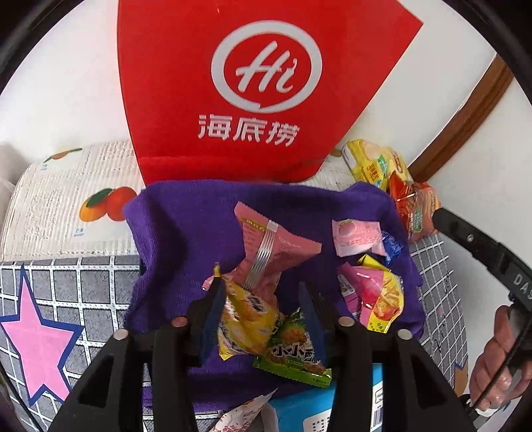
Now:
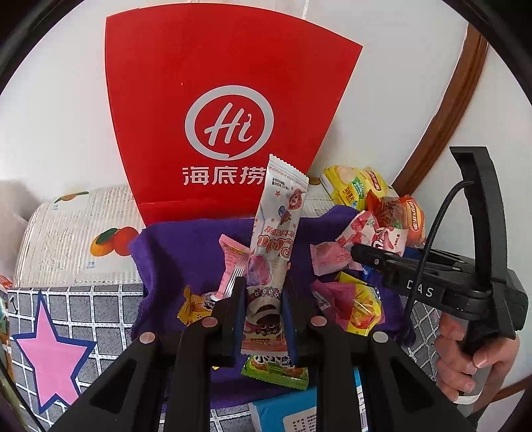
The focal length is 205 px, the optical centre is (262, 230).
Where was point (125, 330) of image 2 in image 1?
[117, 312]
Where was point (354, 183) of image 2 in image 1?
[380, 161]
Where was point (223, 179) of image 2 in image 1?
[247, 135]
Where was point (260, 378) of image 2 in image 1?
[275, 372]
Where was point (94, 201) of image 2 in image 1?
[87, 158]
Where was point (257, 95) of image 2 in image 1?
[308, 38]
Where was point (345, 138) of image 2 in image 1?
[373, 113]
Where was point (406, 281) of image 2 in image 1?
moved
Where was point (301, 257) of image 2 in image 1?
[322, 233]
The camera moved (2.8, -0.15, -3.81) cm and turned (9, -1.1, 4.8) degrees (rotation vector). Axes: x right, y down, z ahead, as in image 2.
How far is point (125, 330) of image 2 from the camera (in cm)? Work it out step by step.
In image 1: (117, 312)
Lens distortion: too large to triangulate
Depth by eye ≈ 17.4 cm
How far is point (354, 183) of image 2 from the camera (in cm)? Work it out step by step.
In image 1: (380, 161)
Lens distortion: too large to triangulate
Depth by eye ≈ 34.5 cm
